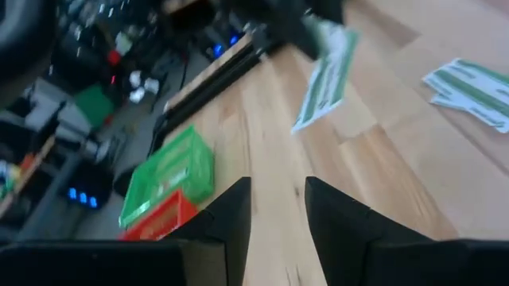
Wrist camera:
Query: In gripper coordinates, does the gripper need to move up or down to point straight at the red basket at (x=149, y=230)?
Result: Down.
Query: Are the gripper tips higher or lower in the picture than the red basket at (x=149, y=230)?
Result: Higher.
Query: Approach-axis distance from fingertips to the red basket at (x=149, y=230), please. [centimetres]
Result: Approximately 18.8 centimetres.
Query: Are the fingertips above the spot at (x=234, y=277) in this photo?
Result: Yes.
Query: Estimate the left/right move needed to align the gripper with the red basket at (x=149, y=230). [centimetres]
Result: Left: 15.5 centimetres.
